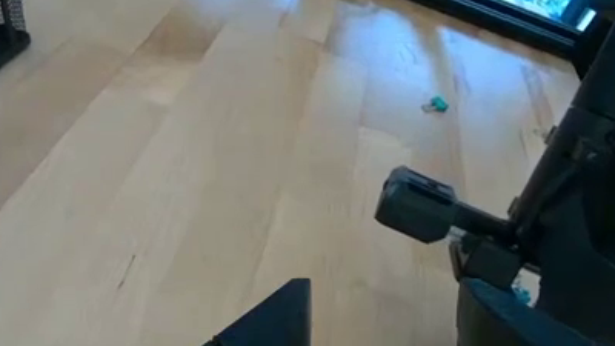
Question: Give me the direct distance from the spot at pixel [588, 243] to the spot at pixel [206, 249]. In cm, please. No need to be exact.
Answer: around 19 cm

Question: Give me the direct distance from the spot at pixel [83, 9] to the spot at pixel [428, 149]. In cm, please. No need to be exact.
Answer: around 31 cm

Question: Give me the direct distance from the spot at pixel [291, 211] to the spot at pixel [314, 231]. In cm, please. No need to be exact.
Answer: around 2 cm

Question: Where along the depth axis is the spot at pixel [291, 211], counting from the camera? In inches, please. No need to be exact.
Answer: around 13 in

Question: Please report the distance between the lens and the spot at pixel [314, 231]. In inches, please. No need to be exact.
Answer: around 13 in

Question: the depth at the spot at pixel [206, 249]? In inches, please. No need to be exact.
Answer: around 11 in

